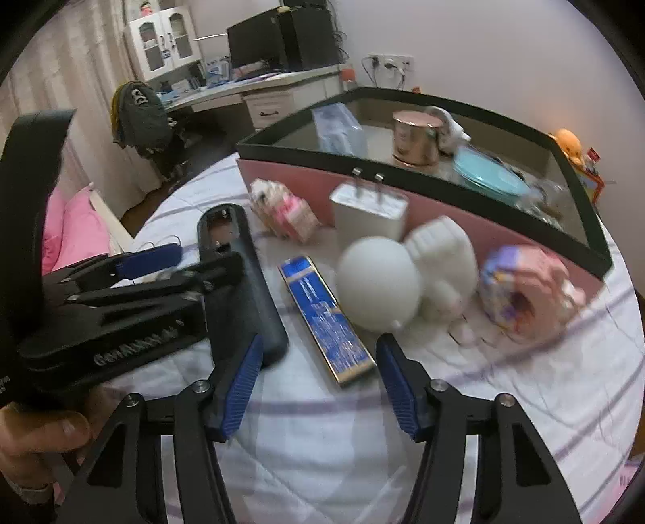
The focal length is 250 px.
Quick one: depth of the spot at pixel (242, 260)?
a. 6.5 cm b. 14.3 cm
b.
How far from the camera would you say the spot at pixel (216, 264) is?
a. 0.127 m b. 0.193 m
a.
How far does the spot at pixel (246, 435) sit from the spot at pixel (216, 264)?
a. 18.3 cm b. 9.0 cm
b.
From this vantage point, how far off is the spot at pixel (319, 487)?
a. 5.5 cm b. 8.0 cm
b.
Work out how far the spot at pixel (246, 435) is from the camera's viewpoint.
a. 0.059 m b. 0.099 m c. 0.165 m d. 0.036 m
b.
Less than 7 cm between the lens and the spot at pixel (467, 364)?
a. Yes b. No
b.
